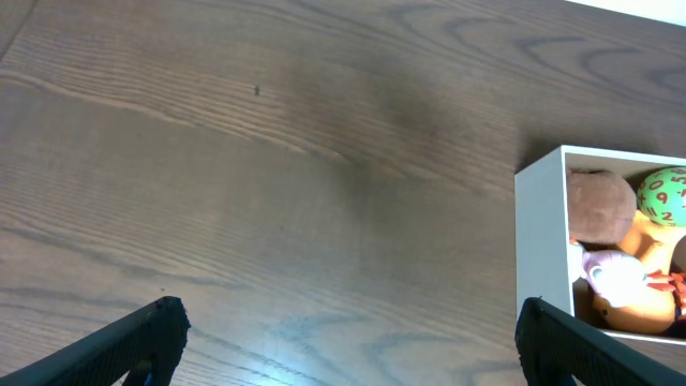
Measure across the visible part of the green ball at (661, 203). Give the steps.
Actual size ≈ 6.1 cm
Endpoints: (661, 168), (661, 224)
Size in the image = 224 − 168 = 56 px
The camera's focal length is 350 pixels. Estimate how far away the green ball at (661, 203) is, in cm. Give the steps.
Distance from the camera = focal length × actual size ÷ size in the image = 350 × 6.1 ÷ 56 = 38.1 cm
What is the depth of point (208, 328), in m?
0.405
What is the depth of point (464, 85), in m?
0.497
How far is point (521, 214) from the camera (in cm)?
43.5
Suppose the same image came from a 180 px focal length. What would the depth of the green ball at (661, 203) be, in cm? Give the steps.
Distance from the camera = focal length × actual size ÷ size in the image = 180 × 6.1 ÷ 56 = 19.6 cm
